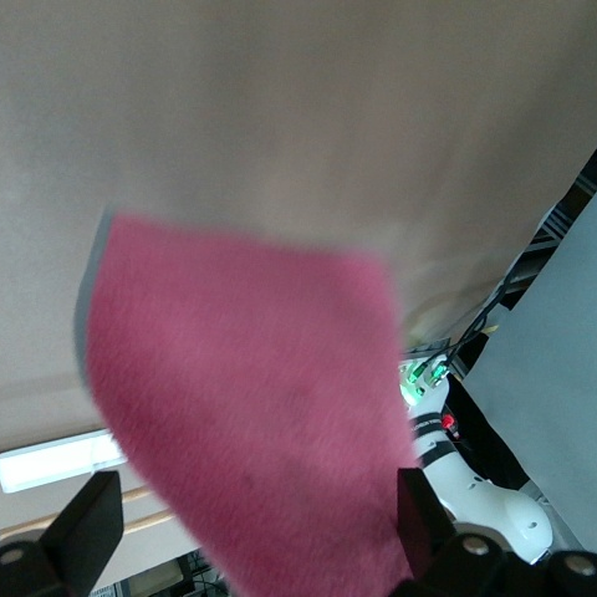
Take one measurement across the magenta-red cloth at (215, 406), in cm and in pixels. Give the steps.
Real size ≈ 10.9 cm
Edges: (98, 406), (402, 406)
Size in the image = 402 − 98 = 304 px
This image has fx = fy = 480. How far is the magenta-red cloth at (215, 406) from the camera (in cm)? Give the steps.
Depth = focal length × real size / size in the image = 480 × 10.9 / 304 = 17.2 cm
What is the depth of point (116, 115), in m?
0.382
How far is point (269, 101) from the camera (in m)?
0.428
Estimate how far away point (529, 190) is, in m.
0.713
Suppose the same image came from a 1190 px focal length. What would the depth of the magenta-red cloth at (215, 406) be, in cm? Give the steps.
Depth = focal length × real size / size in the image = 1190 × 10.9 / 304 = 42.7 cm
